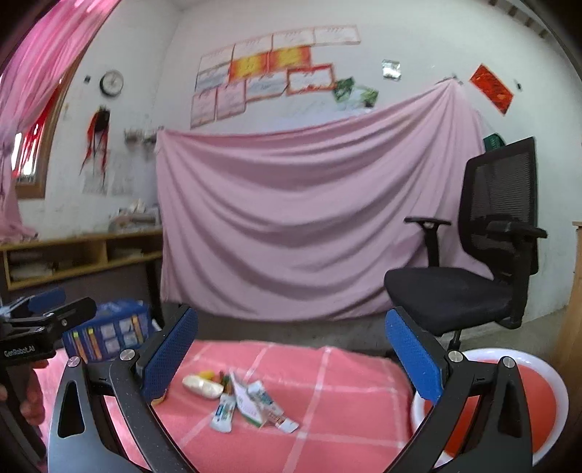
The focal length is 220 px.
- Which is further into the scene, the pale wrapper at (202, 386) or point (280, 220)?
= point (280, 220)
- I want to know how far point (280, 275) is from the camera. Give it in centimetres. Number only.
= 107.5
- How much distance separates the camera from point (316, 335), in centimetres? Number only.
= 115.5
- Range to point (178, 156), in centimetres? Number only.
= 116.0
